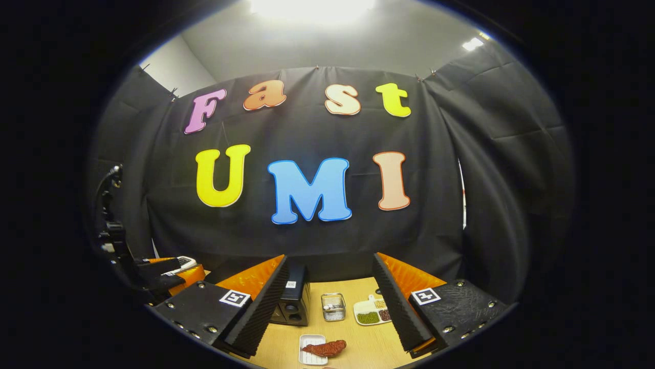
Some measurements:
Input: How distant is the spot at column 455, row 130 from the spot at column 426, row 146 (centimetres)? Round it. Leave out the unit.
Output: 23
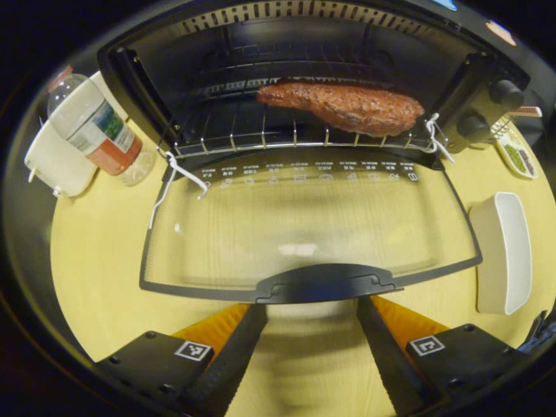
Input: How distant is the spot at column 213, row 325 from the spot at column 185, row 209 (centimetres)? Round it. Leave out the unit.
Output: 13
